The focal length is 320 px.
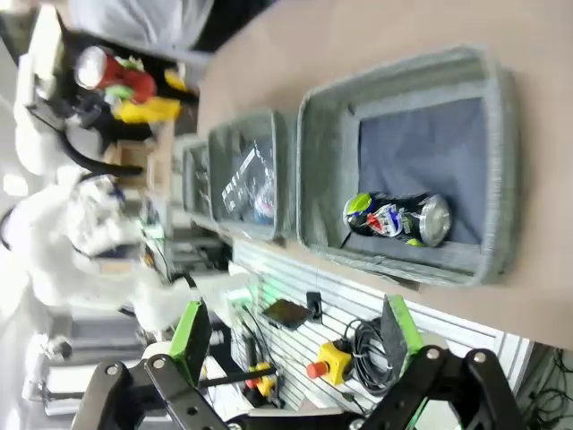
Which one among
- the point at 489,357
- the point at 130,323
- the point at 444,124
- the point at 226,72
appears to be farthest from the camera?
the point at 130,323

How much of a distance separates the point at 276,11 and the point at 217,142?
360 mm

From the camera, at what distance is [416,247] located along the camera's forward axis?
1.249ft

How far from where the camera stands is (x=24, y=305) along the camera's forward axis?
10.346 feet

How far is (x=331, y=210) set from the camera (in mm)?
492

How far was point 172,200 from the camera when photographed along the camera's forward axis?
2.333m

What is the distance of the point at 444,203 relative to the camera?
333mm

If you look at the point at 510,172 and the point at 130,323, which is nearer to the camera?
the point at 510,172

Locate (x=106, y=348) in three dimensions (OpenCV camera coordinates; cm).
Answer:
(-287.9, 203.4, 432.6)

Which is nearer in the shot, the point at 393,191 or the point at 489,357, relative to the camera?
the point at 489,357

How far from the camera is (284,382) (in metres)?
0.912

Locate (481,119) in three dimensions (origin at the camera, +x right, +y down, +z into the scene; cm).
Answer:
(20.9, -10.9, 29.6)

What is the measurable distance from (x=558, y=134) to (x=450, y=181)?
0.139 meters

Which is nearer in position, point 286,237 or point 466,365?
point 466,365

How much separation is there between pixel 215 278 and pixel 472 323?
32.71 inches

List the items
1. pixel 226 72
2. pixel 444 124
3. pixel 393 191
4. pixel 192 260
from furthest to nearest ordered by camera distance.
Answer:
pixel 192 260 → pixel 226 72 → pixel 393 191 → pixel 444 124

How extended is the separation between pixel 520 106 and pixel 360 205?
23.1 centimetres

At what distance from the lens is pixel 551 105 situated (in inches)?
9.16

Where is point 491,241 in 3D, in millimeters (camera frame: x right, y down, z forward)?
(171, 17, 234)

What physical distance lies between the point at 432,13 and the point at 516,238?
30.3 centimetres

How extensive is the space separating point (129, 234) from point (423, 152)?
229.4 centimetres

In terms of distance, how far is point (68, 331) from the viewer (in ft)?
14.248

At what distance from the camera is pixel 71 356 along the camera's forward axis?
3.566 metres
